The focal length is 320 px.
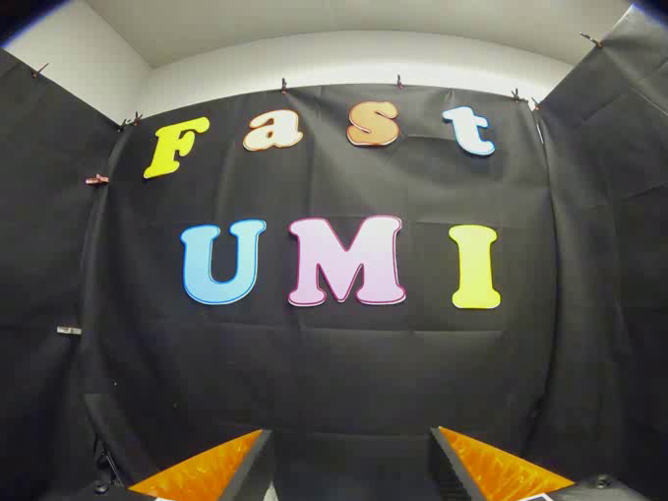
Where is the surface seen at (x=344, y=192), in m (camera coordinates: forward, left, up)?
(1.094, -0.035, 0.230)

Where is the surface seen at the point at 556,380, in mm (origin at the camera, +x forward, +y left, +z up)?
(810, -751, -467)

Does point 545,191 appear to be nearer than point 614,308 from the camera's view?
No

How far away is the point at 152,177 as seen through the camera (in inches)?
48.47

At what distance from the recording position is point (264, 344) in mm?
937

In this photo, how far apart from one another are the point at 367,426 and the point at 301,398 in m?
0.227

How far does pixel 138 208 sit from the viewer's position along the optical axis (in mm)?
1182

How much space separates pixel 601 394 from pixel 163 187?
1.783m

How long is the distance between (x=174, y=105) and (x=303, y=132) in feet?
2.799

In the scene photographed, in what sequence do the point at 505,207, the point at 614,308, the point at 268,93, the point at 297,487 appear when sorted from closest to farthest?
the point at 614,308 → the point at 297,487 → the point at 505,207 → the point at 268,93

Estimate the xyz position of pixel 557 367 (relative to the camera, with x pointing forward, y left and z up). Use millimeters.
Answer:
(829, -756, -420)

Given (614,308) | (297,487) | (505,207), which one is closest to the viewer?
(614,308)

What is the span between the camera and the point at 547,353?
0.857 metres

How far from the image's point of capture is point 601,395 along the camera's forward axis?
607 mm

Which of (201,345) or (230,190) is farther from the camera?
(230,190)

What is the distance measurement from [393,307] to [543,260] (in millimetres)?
581

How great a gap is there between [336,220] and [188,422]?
0.955 meters

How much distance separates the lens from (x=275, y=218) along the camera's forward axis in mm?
1079

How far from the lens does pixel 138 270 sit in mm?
1082

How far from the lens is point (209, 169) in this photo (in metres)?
1.198

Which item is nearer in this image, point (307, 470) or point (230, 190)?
point (307, 470)

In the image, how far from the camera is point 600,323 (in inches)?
28.24

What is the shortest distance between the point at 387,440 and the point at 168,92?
221.0cm
